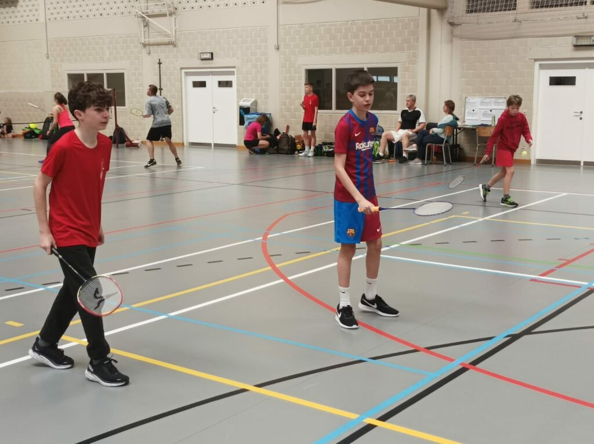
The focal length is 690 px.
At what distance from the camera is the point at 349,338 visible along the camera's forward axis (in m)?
4.84

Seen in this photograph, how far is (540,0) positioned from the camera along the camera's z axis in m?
17.3

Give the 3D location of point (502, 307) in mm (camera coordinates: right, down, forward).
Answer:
(1652, 687, 5539)

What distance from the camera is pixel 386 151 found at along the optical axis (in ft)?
62.3

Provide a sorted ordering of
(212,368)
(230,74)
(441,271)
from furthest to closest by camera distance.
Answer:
(230,74)
(441,271)
(212,368)

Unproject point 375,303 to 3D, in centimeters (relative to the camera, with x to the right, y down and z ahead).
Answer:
(62, 64, 543)

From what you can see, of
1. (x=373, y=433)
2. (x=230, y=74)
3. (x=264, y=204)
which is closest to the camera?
(x=373, y=433)

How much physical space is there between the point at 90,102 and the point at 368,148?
210cm

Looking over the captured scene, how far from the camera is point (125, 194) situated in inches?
488

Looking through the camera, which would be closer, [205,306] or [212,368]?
[212,368]

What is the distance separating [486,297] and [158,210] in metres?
6.15

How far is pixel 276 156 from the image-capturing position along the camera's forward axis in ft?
66.7

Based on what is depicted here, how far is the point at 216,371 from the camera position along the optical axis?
4.22 metres

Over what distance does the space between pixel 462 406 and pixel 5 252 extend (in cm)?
588

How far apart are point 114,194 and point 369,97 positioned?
8376mm

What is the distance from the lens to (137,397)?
386cm

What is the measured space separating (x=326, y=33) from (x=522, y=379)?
17.9 m

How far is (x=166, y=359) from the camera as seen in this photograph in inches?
175

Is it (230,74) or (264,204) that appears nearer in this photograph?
(264,204)

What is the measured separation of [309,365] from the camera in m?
4.29

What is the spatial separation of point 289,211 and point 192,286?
4341 mm

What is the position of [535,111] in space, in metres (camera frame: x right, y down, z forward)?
(6.17, -2.87, 17.81)

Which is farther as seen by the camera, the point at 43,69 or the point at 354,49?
the point at 43,69
